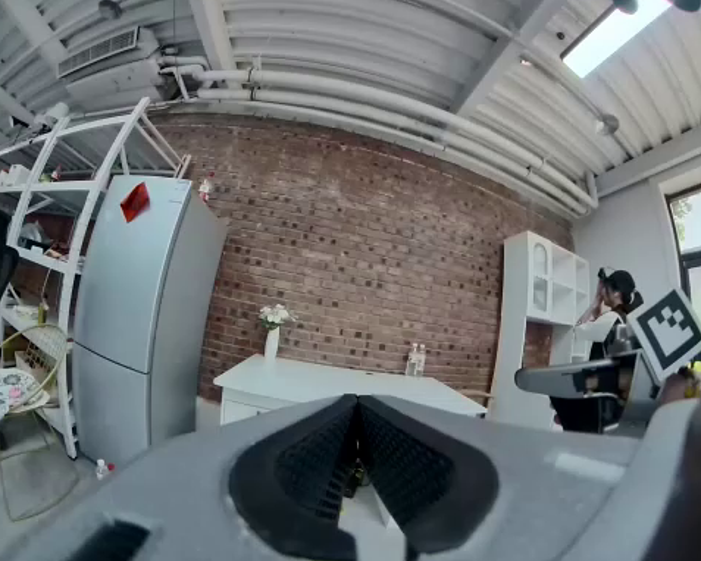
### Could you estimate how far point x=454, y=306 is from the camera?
1.59 m.

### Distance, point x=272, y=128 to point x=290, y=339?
1.66 m.

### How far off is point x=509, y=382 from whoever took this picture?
1.33 m.

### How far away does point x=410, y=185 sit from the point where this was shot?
1.67 m.

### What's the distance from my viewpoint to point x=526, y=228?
1.83 m.

